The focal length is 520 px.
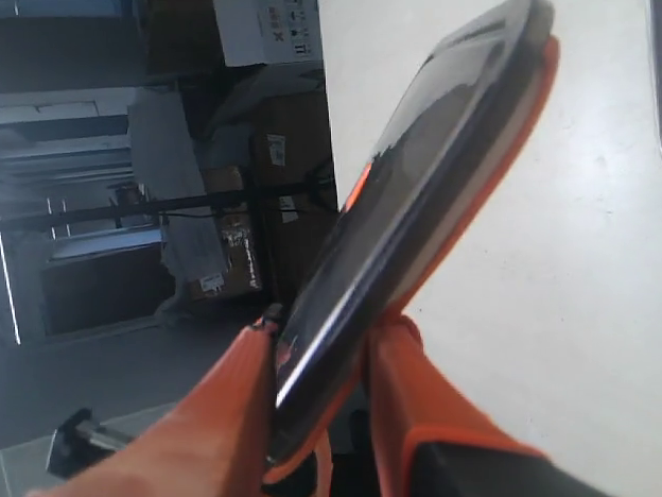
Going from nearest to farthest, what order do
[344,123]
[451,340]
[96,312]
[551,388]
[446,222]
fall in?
[446,222] → [551,388] → [451,340] → [344,123] → [96,312]

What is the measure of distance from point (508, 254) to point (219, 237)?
57.15 inches

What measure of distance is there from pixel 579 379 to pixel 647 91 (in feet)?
0.65

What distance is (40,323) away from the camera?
2.30m

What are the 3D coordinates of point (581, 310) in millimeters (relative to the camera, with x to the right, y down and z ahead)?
(172, 42, 365)

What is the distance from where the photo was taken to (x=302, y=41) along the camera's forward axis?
1.46 metres

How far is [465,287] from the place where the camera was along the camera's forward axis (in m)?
0.49

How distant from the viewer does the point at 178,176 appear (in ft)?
5.61

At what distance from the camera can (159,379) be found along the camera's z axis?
141.2 centimetres

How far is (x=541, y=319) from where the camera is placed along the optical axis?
1.325ft

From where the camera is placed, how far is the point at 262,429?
0.335 ft

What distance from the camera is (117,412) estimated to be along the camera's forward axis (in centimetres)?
125.0

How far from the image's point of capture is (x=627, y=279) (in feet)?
1.07

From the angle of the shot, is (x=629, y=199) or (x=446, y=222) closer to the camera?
(x=446, y=222)

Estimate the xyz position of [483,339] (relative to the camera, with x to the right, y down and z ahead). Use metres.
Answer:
(0.137, 0.081, 0.478)

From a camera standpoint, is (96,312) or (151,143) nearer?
(151,143)

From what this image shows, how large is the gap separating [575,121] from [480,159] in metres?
0.29

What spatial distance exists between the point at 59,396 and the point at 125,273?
1.08 meters

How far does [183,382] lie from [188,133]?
808 millimetres

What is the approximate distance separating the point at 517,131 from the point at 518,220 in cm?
33.2

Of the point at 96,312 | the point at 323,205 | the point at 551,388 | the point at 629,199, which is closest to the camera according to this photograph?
the point at 629,199

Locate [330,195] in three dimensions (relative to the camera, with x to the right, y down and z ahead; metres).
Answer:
(-0.002, -0.166, 1.645)

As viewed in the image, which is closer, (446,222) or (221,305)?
(446,222)
